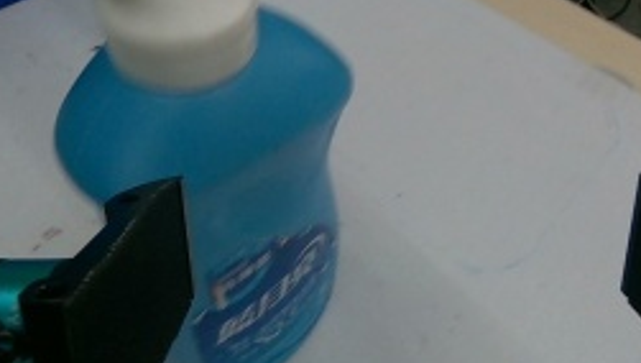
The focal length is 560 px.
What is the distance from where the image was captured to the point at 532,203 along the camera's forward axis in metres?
0.31

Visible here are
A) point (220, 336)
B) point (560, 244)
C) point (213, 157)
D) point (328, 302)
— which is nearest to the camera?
point (213, 157)

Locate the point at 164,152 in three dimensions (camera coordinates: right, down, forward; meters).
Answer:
(-0.041, -0.008, 0.149)

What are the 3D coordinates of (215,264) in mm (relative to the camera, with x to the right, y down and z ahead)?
(-30, 24, 163)

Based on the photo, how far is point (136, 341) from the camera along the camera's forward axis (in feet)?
0.27

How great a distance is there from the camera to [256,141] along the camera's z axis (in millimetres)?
153

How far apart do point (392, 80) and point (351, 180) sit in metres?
0.09

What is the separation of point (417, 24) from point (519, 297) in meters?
0.22

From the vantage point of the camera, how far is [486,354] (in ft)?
0.85

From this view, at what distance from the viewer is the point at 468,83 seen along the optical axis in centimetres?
36.9

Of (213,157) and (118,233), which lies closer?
(118,233)

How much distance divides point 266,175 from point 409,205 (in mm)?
165

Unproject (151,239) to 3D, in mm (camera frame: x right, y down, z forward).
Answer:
(-26, 9, 87)

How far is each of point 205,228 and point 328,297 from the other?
124 millimetres

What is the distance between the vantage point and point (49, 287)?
0.07 metres

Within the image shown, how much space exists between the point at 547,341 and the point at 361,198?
0.394 feet

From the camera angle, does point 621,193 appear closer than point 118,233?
No

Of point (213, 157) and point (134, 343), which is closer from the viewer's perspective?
point (134, 343)

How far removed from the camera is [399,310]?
0.27 m

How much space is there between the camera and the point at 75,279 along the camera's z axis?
70 millimetres

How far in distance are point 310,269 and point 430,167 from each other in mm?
136

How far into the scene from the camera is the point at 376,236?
29.6 cm

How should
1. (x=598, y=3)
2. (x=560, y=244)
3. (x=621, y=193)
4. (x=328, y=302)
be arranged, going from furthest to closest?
(x=598, y=3) > (x=621, y=193) > (x=560, y=244) > (x=328, y=302)
